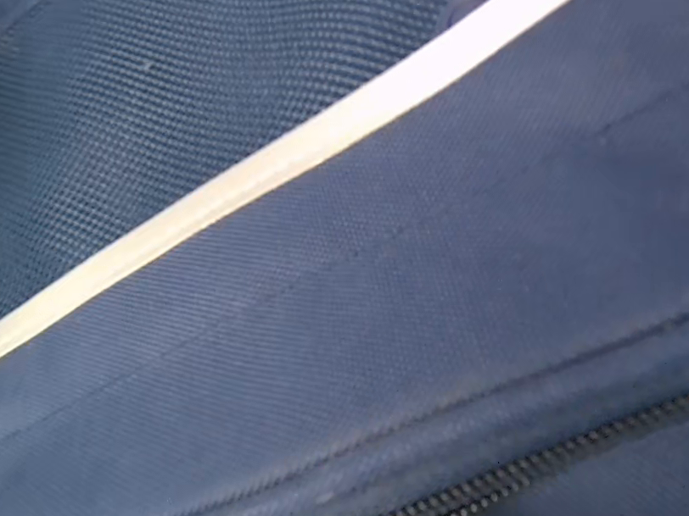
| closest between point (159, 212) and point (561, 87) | Point (561, 87). |
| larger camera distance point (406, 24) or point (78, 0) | Point (78, 0). |
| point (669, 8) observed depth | 0.086 m. |
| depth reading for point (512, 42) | 0.094 m. |
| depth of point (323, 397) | 0.089 m. |
